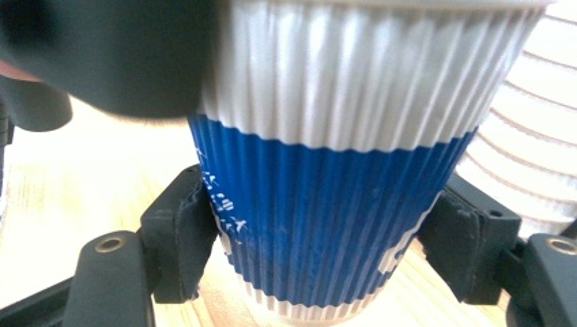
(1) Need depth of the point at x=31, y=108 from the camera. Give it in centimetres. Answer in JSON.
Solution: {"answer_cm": 12.7}
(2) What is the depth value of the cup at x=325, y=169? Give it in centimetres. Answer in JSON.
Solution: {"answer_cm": 4.9}
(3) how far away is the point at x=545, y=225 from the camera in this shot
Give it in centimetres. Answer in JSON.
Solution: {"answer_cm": 15.2}
